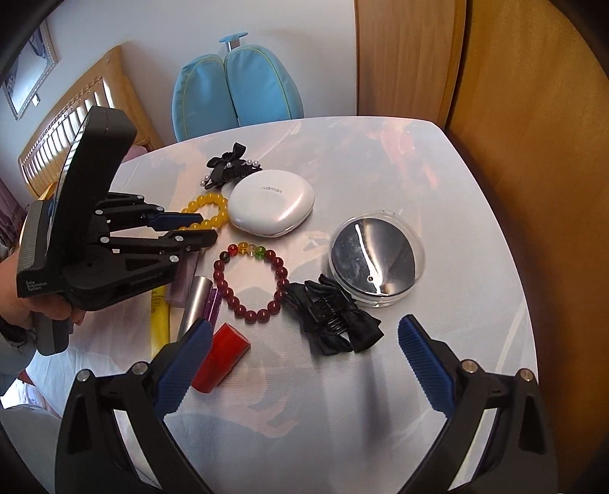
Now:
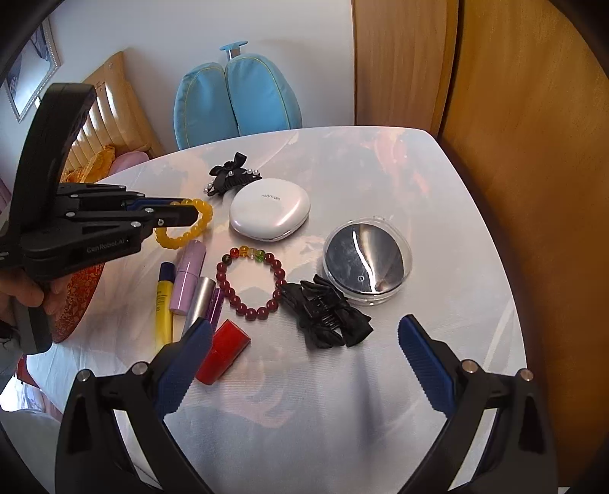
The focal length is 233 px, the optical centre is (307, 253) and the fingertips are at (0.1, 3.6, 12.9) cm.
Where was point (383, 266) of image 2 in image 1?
[393, 264]
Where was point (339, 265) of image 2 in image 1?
[347, 263]
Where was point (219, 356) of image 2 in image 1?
[217, 362]
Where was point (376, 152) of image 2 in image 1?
[383, 143]
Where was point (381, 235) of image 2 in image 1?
[391, 231]
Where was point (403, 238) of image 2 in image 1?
[415, 234]
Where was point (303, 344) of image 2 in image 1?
[307, 350]
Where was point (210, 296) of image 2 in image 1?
[207, 297]
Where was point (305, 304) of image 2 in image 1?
[309, 307]
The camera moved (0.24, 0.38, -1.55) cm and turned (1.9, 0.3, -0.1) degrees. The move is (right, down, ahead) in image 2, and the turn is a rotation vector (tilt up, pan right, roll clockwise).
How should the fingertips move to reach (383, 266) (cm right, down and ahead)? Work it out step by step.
In image 1: (393, 264)
Lens distortion: small
With the camera's turn undone = (393, 264) rotated by (-1.9, -0.3, 0.1) degrees = (392, 272)
Disparity in x = 392 - 383 = 9 px, too small to triangulate
Estimated depth: about 18.1 cm
Right of the camera: about 6.1 cm
Down from the camera: about 1.0 cm
Offset = (right, down, depth) - fingertips = (6.1, 1.0, 18.1) - (0.1, 3.6, 12.9) = (6.0, -2.6, 5.2) cm
Between the fingers? no
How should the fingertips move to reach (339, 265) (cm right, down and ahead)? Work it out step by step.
In image 1: (347, 263)
Lens distortion: small
With the camera's turn undone = (347, 263) rotated by (-1.9, -0.3, 0.1) degrees = (346, 271)
Disparity in x = 346 - 339 = 7 px, too small to triangulate
Estimated depth: about 18.0 cm
Right of the camera = (x - centre x) * depth / focal length = (339 - 307) * 18.0 / 233 = 2.5 cm
Down from the camera = (y - centre y) * depth / focal length = (265 - 253) * 18.0 / 233 = 0.9 cm
Offset = (right, down, depth) - fingertips = (2.5, 0.9, 18.0) - (0.1, 3.6, 12.9) = (2.4, -2.7, 5.1) cm
Between the fingers? no
